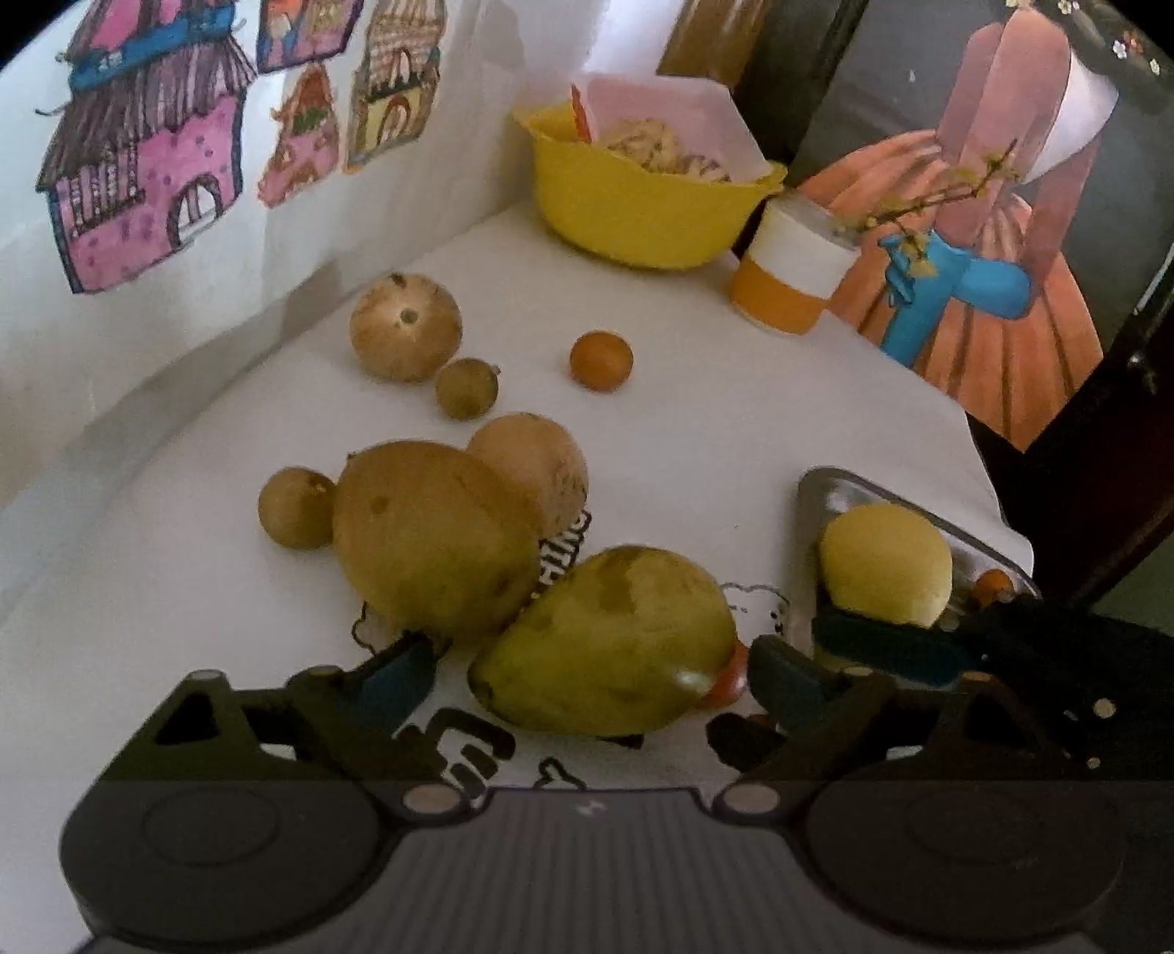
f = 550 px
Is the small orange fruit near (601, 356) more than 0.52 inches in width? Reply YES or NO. YES
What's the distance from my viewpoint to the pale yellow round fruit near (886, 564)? 20.3 centimetres
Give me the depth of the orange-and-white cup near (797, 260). 35.4 centimetres
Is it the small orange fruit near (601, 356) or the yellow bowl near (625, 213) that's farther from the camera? The yellow bowl
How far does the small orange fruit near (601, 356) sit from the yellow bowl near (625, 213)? 14.5 centimetres
